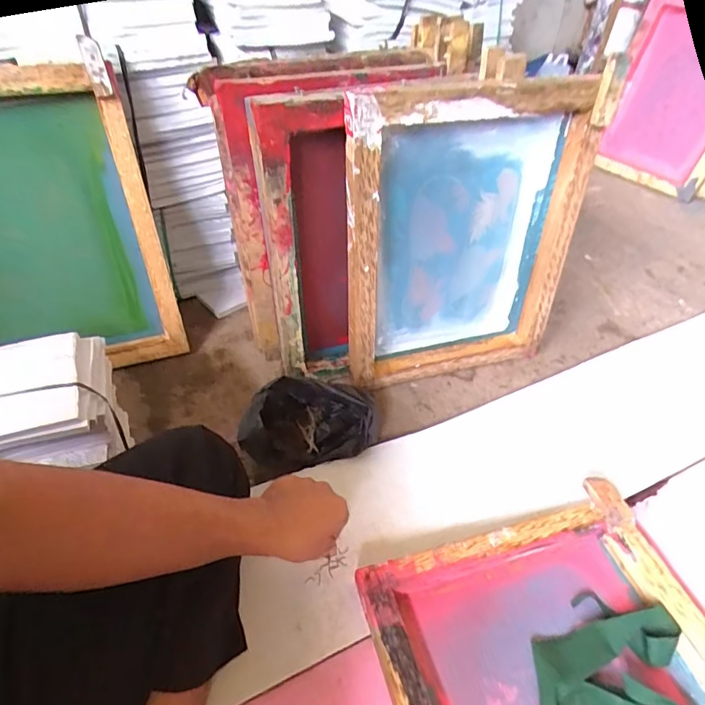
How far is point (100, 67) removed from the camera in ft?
2.133

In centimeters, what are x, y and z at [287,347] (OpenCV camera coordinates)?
(-10.7, -0.9, 78.6)

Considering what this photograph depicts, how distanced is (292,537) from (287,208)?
1.343 ft

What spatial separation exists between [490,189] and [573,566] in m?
0.528

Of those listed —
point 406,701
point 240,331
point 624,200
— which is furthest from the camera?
point 624,200

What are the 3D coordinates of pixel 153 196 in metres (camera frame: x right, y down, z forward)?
(-0.339, -0.267, 0.816)

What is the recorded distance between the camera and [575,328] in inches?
37.63

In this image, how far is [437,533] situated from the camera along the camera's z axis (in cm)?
65.3

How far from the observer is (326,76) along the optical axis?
0.617 m

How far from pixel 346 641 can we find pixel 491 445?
0.354 metres

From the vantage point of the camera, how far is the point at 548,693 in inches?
20.46

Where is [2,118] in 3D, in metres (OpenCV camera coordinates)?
(-0.457, -0.306, 0.625)

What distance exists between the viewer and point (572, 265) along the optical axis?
1.104 m

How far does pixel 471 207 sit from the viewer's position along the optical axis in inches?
27.63

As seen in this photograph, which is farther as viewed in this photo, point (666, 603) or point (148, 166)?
point (148, 166)

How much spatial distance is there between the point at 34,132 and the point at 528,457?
0.841m

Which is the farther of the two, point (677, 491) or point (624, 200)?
point (624, 200)

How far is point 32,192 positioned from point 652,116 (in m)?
1.465

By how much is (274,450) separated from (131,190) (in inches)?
17.86

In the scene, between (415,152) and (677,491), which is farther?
(677,491)

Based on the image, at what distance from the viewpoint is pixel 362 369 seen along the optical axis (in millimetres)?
807

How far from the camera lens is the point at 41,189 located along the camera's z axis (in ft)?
2.316

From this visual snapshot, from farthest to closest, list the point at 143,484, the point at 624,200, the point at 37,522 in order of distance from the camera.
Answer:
the point at 624,200, the point at 143,484, the point at 37,522
